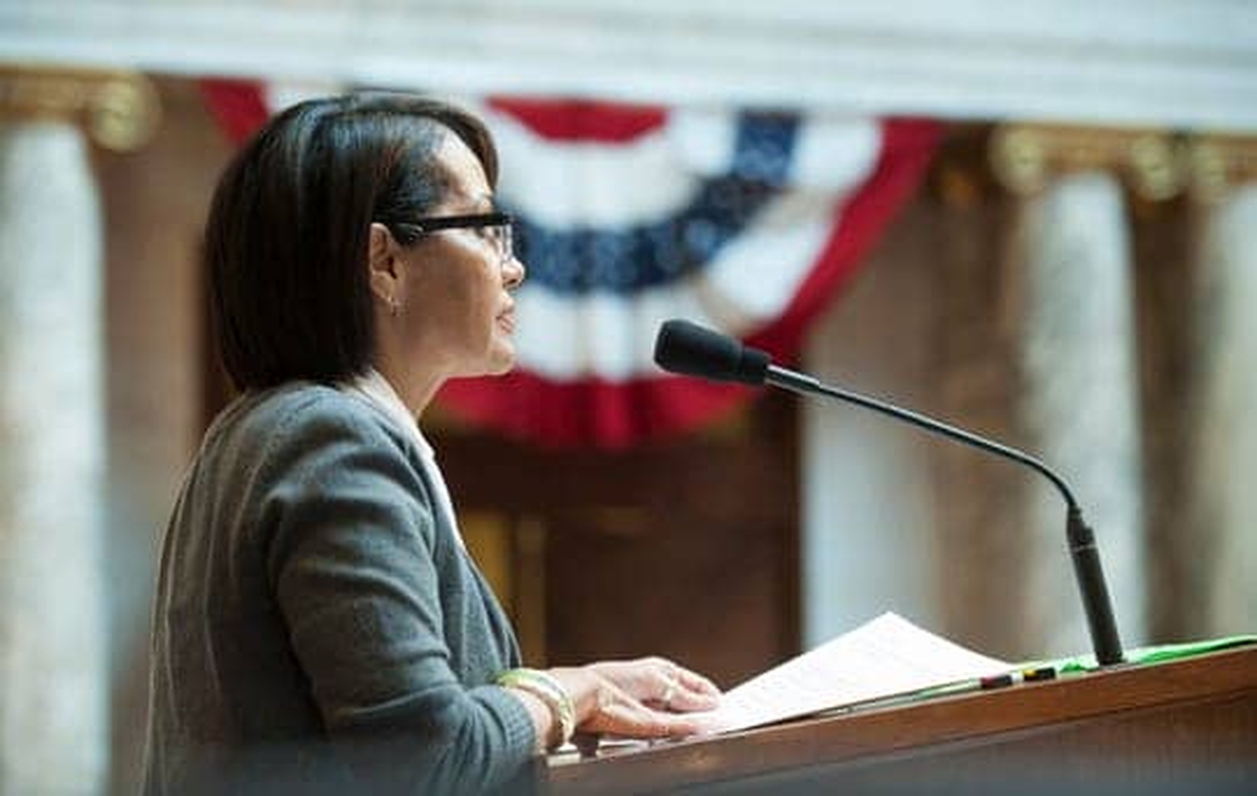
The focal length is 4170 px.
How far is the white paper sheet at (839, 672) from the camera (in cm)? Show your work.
Edges: (707, 731), (1012, 665)
Real size ≈ 30.7 cm
Apparent size = √((1012 − 707)² + (731 − 665)²) = 312 px
Distance = focal length × real size / apparent size = 4170 × 30.7 / 312 = 410.3 cm
